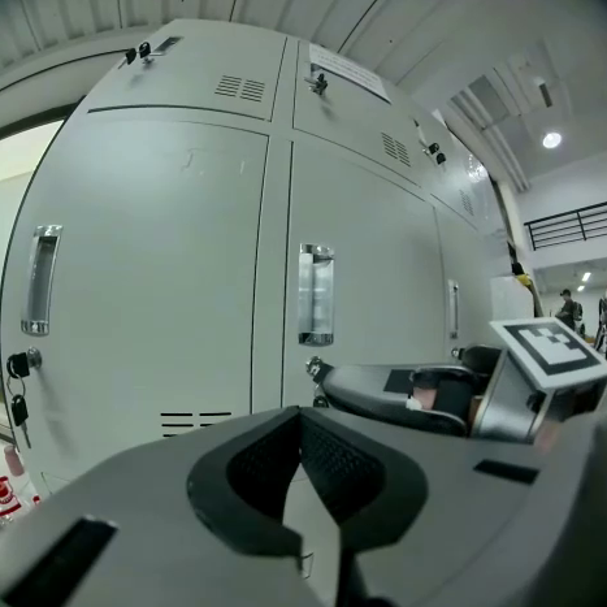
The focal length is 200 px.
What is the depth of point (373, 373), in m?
0.127
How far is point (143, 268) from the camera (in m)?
0.149
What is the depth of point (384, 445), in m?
0.068
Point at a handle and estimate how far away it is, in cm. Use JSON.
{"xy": [316, 294], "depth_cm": 21.0}
